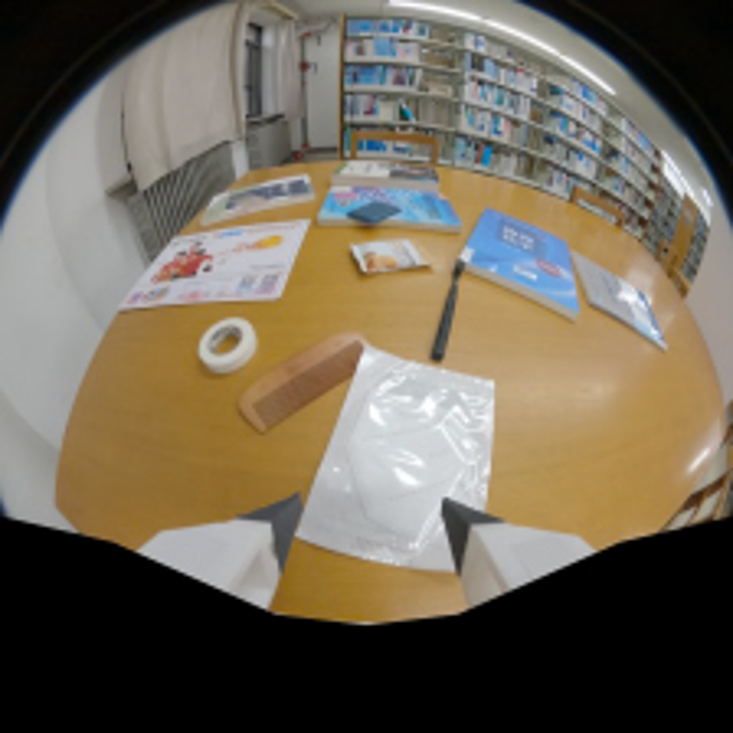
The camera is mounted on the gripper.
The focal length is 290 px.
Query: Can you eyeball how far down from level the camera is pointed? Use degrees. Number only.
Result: 54
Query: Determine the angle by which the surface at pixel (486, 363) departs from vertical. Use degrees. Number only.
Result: 90
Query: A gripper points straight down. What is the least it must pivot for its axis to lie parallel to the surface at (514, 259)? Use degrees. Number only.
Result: 89
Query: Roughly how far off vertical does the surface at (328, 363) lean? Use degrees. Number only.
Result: 83
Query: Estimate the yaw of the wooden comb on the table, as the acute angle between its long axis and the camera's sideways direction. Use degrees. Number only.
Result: 39
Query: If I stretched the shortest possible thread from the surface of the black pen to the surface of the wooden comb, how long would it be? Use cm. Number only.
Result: 6.9
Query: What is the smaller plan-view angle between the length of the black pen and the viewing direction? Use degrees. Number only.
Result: 19
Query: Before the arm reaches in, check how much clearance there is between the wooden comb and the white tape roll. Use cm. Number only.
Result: 3.1
